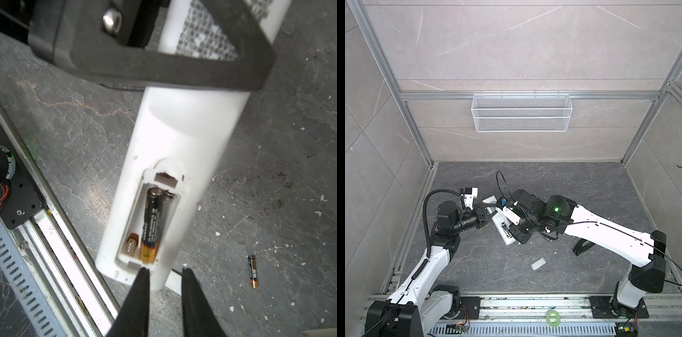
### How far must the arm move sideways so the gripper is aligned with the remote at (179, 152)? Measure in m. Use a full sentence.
Laterally, the remote at (179, 152) lies away from the gripper tips by 0.008m to the right.

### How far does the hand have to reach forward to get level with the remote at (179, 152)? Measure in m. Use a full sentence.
Measured along the approach axis, the fingertips are short of the remote at (179, 152) by 0.026m.

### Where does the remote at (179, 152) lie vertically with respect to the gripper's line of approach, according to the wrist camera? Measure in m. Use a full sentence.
The gripper's vertical error to the remote at (179, 152), expressed in its own frame, is 0.052m up.

